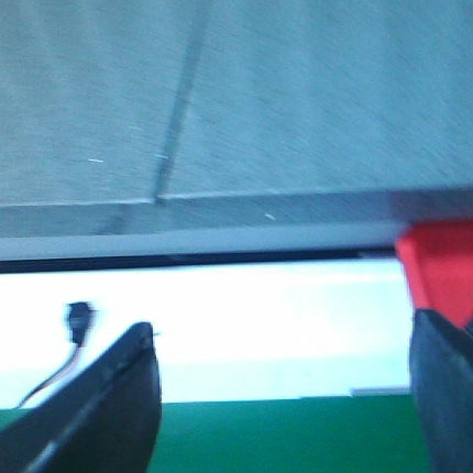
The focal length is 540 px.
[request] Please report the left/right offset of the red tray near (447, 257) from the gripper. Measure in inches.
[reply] Right by 5.9 in.
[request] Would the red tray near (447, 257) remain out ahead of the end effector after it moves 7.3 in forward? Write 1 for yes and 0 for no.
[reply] 1
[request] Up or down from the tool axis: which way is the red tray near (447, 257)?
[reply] Down.
